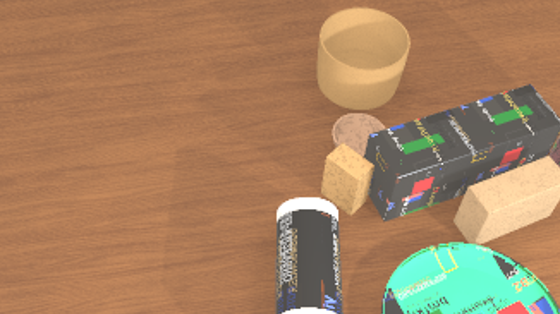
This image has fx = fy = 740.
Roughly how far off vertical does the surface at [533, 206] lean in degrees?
0°.
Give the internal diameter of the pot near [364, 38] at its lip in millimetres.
107 mm.
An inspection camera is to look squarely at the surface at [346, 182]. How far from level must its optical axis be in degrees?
1°.
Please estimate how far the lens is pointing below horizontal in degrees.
54°.
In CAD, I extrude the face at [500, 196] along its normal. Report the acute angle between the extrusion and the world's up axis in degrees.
1°.
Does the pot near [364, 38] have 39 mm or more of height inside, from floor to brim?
Yes.
